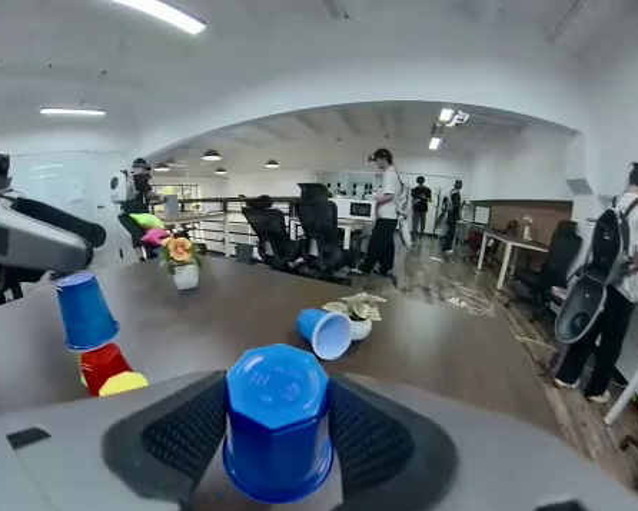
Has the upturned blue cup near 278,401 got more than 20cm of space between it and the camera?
No

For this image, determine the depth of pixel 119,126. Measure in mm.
3168mm

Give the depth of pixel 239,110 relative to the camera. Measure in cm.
271.3cm

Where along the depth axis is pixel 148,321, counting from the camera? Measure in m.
0.340m

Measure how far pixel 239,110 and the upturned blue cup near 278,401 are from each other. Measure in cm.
359.7cm

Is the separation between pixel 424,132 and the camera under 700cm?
Yes

